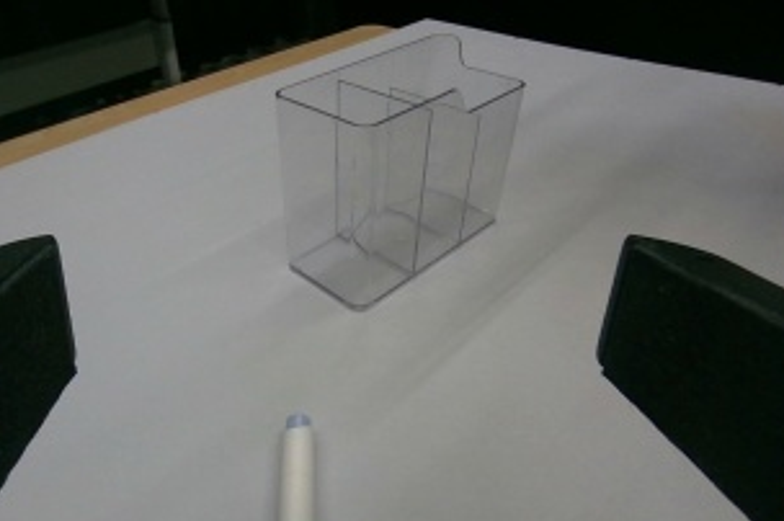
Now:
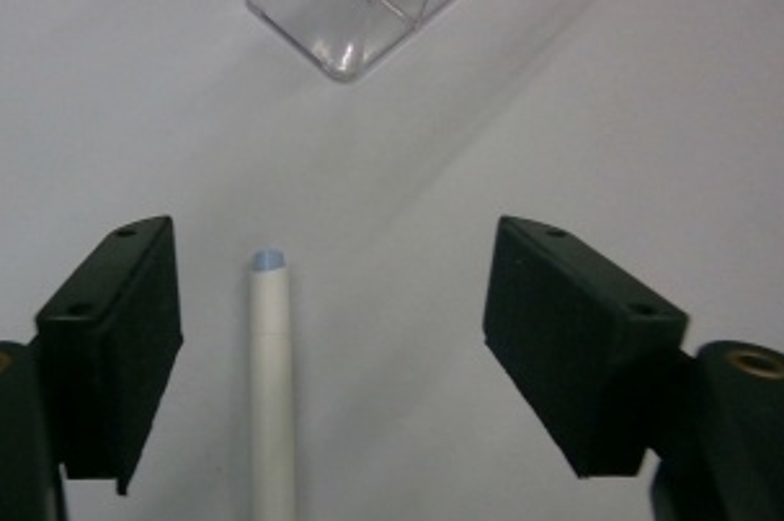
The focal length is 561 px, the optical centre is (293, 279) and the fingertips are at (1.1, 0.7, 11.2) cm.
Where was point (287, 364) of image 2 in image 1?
[310, 498]
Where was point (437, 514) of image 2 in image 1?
out of view
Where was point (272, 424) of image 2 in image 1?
out of view
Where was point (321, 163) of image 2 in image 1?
[342, 362]
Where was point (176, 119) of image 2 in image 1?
[233, 336]
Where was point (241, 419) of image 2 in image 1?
out of view
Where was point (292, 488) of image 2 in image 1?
out of view
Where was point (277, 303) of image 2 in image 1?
[303, 450]
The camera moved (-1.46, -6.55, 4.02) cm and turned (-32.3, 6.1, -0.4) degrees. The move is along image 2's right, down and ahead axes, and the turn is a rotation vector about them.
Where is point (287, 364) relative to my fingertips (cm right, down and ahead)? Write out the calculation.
Match in image 1: (310, 498)
Lens distortion: small
With the camera's turn undone = (310, 498) rotated by (32.3, -6.1, 0.4) degrees = (249, 170)
Shift in y = 170 - 364 = -194 px
Pixels from centre = 170 - 279 = -109 px
Depth = (focal length * move down - pixels from centre * move ahead) / shift = (561 * (-6.55) - (-109) * 4.02) / (-194) = (-3674.55 - (-438.18)) / (-194) = -3236.37 / (-194) = 16.7 cm
Right of the camera = (x - centre x) * depth / focal length = (287 - 293) * 16.7 / 561 = -0.2 cm
Down from the camera = (y - centre y) * depth / focal length = (364 - 279) * 16.7 / 561 = 2.5 cm
From the fingertips = (right, down, depth) - fingertips = (-0.2, 2.5, 16.7) - (1.1, 0.7, 11.2) = (-1.3, 1.8, 5.5) cm
Is that point where the fingertips would close? no
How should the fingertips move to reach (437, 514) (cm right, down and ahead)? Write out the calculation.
Match in image 1: out of view, so can't triangulate
Depth by eye ~ 16.4 cm
Right of the camera = (x - centre x) * depth / focal length = (437 - 293) * 16.4 / 561 = 4.2 cm
Down from the camera = (y - centre y) * depth / focal length = (514 - 279) * 16.4 / 561 = 6.9 cm
From the fingertips = (right, down, depth) - fingertips = (4.2, 6.9, 16.4) - (1.1, 0.7, 11.2) = (3.1, 6.2, 5.2) cm
Is that point where the fingertips would close? no
